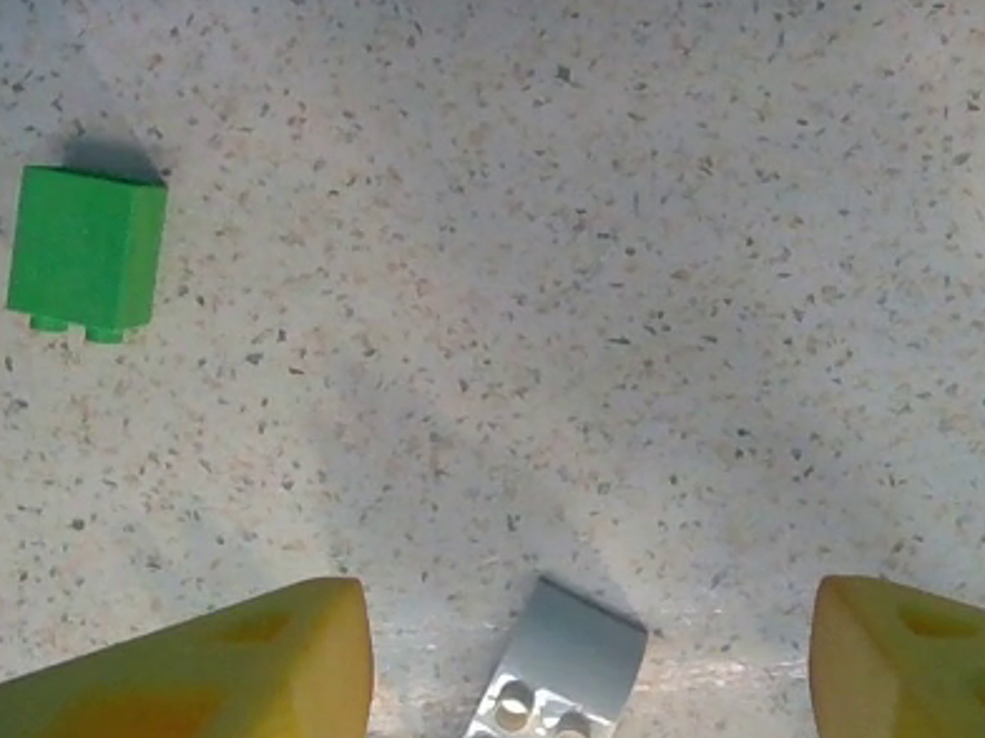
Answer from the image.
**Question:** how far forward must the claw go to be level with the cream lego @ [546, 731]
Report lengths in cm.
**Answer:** Something like 9.4 centimetres.

